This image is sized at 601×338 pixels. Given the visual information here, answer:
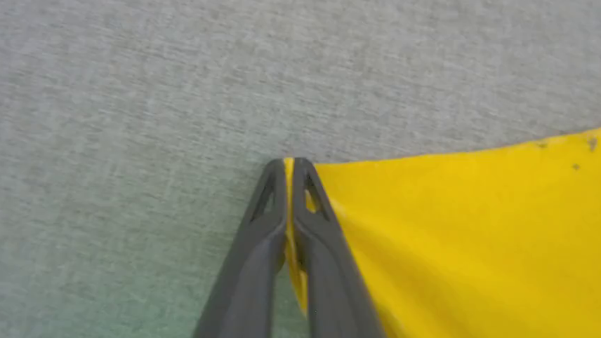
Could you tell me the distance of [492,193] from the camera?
0.11 m

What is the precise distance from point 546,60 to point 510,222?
5.7cm

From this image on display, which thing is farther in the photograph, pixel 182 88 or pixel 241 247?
pixel 182 88

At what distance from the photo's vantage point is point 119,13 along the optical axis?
102mm

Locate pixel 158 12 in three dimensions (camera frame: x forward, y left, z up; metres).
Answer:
(0.103, 0.045, 0.050)

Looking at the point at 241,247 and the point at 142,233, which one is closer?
the point at 241,247

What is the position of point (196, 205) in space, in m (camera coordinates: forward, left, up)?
(0.098, 0.030, -0.010)

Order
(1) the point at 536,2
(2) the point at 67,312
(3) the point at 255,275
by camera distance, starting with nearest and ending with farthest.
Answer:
(3) the point at 255,275, (2) the point at 67,312, (1) the point at 536,2

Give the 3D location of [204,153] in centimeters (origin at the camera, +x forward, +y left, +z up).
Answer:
(10.0, 2.8, 0.5)

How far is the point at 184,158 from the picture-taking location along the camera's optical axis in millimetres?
99

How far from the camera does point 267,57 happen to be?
0.345ft

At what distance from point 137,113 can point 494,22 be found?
0.12 metres

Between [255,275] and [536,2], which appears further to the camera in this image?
[536,2]

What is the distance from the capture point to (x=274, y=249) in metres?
0.08

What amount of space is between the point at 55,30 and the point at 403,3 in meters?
0.11

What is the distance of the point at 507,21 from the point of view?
0.12 m

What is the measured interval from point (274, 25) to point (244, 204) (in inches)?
2.26

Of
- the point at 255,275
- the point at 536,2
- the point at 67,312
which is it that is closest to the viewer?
the point at 255,275

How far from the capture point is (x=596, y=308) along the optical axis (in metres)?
0.11

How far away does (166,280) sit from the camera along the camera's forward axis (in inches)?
3.75

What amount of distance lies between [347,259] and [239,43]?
0.07 meters

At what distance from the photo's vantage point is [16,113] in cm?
9.5
